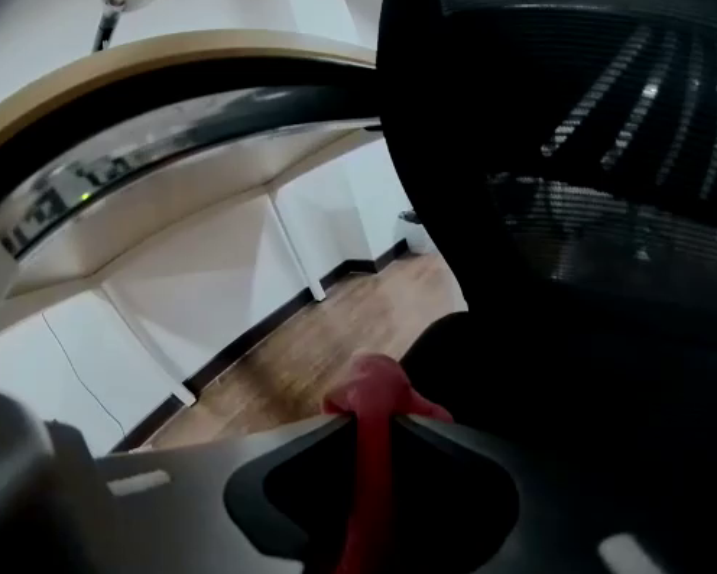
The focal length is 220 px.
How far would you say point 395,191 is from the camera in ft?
4.756

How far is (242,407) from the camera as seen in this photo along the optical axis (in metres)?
0.775

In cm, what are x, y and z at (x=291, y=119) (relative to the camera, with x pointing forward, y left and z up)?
(9.0, 3.3, 8.0)

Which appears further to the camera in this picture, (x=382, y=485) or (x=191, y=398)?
(x=191, y=398)

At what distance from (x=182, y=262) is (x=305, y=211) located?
70.4cm

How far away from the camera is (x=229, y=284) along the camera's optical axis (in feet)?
3.388

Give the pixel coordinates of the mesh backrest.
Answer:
[628,174]

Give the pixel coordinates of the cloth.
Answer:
(366, 519)

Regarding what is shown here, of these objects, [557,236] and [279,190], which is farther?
[279,190]

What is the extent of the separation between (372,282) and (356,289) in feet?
0.358

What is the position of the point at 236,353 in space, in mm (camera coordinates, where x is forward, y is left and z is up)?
(1075, 662, -346)

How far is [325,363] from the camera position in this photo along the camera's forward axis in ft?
2.803

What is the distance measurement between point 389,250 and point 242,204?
93.8 cm

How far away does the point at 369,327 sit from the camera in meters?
0.971

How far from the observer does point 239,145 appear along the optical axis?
80 millimetres

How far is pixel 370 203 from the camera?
4.320ft

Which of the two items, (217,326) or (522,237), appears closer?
(522,237)

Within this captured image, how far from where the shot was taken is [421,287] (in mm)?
1124

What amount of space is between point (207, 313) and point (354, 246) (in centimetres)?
93.0
